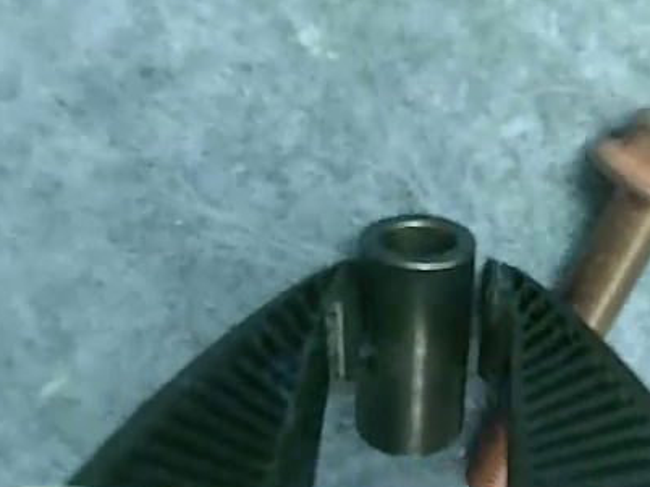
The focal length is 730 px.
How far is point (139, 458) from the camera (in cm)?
7.8
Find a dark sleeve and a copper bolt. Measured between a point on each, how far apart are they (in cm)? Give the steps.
Dark sleeve: at (411, 342), depth ≈ 10.7 cm
Copper bolt: at (634, 222), depth ≈ 10.6 cm
Difference in the image plane ≈ 3.7 cm
Depth difference = 10.7 - 10.6 = 0.1 cm
Straight-line distance = √(difference in the image plane² + depth difference²) = √(3.7² + 0.1²) = 3.7 cm
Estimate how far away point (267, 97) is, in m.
0.112
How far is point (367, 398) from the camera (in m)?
0.115
